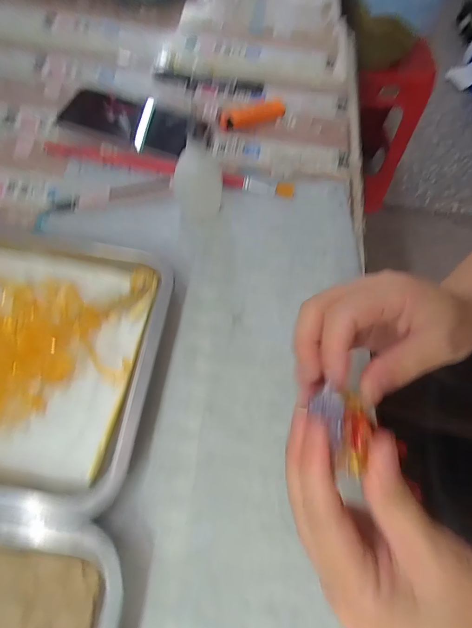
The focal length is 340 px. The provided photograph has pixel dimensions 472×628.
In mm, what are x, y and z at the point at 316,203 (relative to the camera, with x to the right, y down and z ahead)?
(85, -117, 358)

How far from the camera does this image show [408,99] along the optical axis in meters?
1.06

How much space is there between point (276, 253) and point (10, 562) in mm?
307

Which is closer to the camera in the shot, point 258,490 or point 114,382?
point 258,490

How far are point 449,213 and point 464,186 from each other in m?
0.14

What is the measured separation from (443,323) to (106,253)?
0.872 feet

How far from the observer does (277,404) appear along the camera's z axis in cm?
26.8

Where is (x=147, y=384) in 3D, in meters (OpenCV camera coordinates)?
(-0.069, 0.056, 0.265)

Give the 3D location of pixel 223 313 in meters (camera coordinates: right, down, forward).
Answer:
(-0.011, 0.000, 0.300)

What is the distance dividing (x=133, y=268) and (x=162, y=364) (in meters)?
0.09

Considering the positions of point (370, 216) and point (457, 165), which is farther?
point (457, 165)

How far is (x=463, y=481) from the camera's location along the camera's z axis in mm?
242

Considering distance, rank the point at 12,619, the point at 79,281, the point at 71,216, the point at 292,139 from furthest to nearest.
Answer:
the point at 292,139
the point at 71,216
the point at 79,281
the point at 12,619

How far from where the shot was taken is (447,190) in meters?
1.45

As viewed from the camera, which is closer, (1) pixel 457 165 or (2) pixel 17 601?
(2) pixel 17 601

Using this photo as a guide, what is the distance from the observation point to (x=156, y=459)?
0.24 meters

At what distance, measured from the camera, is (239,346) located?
11.30 inches

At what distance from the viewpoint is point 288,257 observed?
1.080 ft

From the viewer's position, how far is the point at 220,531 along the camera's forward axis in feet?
0.75

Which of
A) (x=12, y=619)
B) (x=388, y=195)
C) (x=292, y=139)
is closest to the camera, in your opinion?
(x=12, y=619)

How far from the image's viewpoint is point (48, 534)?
0.684ft

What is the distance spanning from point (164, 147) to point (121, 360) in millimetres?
296

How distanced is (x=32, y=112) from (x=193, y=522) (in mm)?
467
